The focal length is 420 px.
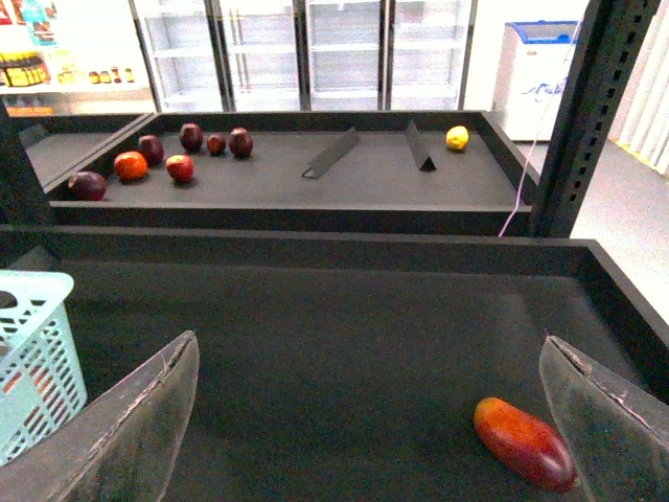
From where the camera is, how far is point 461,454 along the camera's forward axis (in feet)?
1.615

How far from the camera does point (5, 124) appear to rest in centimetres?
78.4

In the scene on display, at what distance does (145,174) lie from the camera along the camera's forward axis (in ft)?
3.880

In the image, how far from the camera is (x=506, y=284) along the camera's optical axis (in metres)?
0.770

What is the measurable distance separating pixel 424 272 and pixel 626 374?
35.3 cm

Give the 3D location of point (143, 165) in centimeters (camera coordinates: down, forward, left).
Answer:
(-25.5, 117.1, 54.0)

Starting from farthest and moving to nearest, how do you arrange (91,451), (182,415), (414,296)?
(414,296), (182,415), (91,451)

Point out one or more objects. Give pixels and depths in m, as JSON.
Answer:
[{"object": "elongated orange-red fruit", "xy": [523, 442], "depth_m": 0.461}, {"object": "yellow lemon", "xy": [457, 137], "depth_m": 1.288}]

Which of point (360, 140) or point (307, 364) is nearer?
point (307, 364)

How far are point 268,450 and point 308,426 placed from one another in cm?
5.8

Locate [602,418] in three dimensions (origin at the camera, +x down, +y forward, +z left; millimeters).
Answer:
(31, 78, -51)

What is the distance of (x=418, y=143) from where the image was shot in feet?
4.209

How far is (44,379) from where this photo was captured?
46.7cm

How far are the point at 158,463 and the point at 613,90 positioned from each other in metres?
0.771

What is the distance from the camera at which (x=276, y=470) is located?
1.599ft

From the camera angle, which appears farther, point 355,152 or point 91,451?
point 355,152

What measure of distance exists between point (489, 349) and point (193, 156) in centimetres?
105.3

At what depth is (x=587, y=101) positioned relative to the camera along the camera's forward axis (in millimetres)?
652
